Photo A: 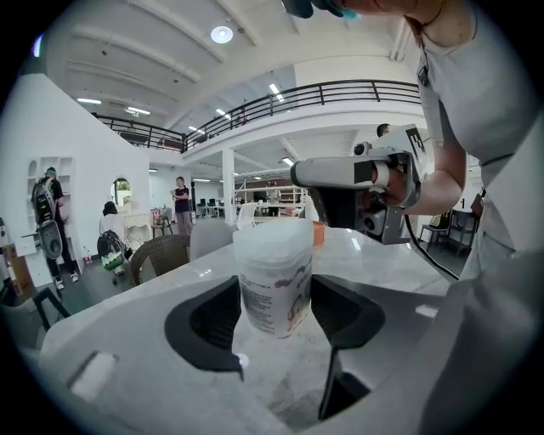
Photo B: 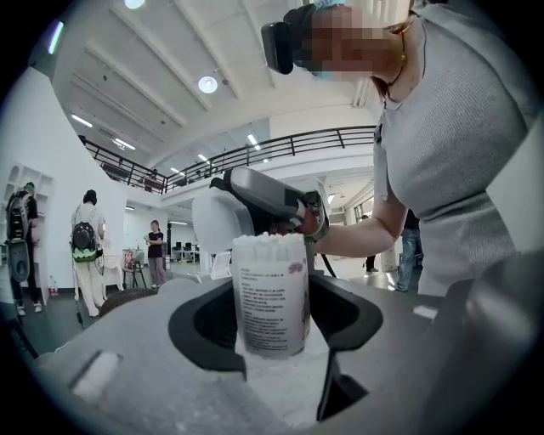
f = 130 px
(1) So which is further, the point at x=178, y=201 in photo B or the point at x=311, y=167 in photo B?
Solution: The point at x=178, y=201 in photo B
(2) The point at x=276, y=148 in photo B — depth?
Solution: 3.27 meters
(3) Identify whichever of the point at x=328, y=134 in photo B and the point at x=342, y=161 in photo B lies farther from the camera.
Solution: The point at x=328, y=134 in photo B
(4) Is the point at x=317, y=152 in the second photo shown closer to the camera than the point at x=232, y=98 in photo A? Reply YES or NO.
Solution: YES
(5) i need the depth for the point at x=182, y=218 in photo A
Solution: 2.55 meters
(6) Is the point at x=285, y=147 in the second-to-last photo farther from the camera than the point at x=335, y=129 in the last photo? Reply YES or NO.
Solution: YES
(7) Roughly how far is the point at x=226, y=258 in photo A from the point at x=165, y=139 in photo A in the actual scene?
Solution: 5.58 meters
